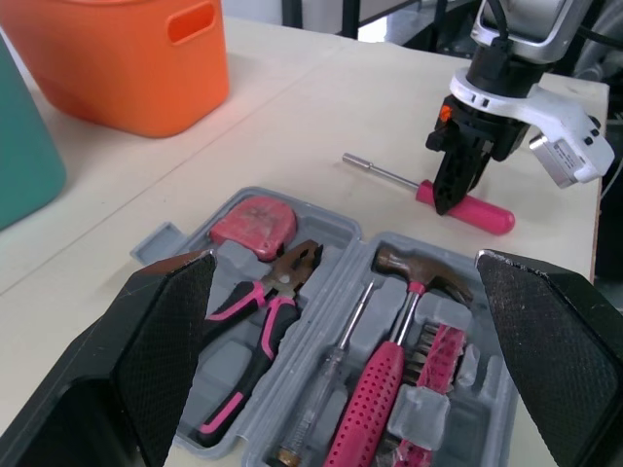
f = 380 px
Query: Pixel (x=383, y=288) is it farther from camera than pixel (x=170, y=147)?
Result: No
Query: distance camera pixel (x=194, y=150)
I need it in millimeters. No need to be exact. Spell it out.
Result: Four hundred twenty-two millimetres
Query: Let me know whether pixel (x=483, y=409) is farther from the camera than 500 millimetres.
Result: No
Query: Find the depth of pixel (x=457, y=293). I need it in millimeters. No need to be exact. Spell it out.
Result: Two hundred sixty-four millimetres
